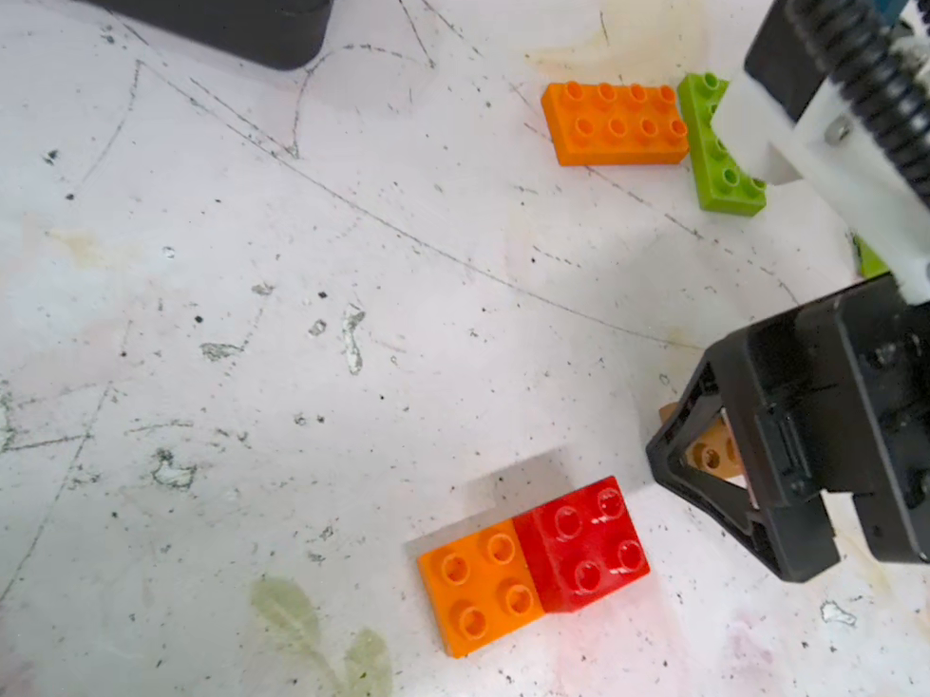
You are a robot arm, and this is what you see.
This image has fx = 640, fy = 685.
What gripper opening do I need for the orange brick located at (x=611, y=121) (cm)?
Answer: Side to side, the width of the orange brick located at (x=611, y=121) is about 3.1 cm.
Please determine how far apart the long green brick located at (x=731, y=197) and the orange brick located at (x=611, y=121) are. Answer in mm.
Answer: The direct distance between the long green brick located at (x=731, y=197) and the orange brick located at (x=611, y=121) works out to 66 mm.
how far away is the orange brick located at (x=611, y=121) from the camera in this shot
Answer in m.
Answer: The orange brick located at (x=611, y=121) has a depth from the camera of 0.269 m.
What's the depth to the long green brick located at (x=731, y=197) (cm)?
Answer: The long green brick located at (x=731, y=197) is at a depth of 29.0 cm.
